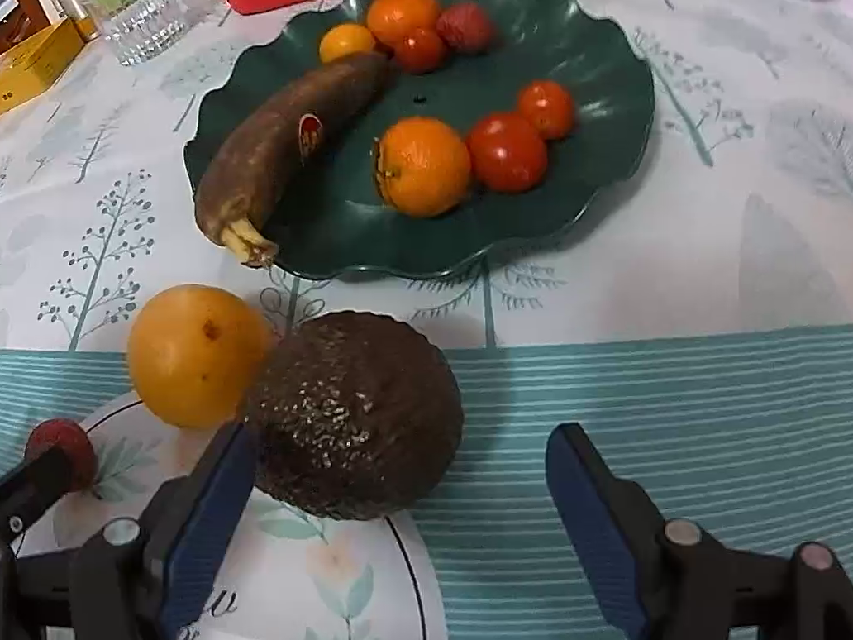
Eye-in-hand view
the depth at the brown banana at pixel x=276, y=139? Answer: around 20.7 cm
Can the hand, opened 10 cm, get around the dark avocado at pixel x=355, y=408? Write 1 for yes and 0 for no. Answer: 1
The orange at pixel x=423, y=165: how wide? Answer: around 3.7 cm
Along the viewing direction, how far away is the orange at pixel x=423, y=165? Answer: around 18.8 cm
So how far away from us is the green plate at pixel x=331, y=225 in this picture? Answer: around 21.9 cm
